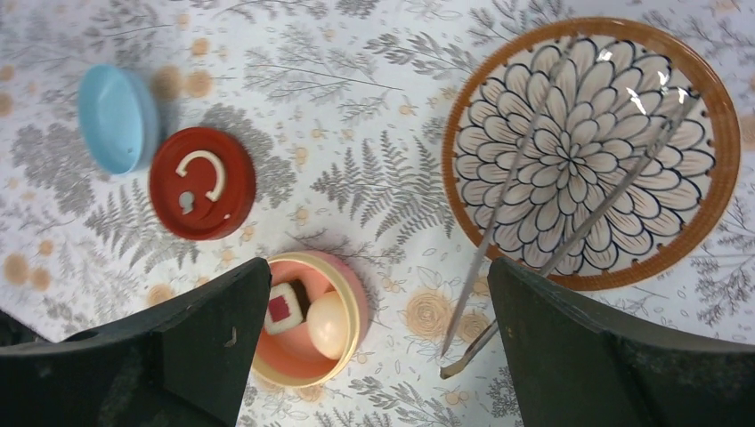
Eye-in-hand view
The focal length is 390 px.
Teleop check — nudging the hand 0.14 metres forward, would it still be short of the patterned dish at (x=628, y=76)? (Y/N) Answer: Y.
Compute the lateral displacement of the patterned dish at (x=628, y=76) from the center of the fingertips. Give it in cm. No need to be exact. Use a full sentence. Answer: I need to move sideways to line up with the patterned dish at (x=628, y=76), and the move is 19 centimetres to the right.
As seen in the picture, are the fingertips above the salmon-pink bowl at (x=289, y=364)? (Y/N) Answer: Y.
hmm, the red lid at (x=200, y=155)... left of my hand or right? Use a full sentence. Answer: To grasp the red lid at (x=200, y=155), the jaws have to slide left.
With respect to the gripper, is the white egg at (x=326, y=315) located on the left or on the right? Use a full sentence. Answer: Relative to the gripper, the white egg at (x=326, y=315) is on the left.
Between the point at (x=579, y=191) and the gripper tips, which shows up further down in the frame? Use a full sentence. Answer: The gripper tips are further down in the frame.
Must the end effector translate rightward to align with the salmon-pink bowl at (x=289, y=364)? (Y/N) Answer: N.
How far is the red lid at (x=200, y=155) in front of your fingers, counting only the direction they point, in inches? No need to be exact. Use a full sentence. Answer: To be level with the red lid at (x=200, y=155), the gripper must still advance 8 inches.
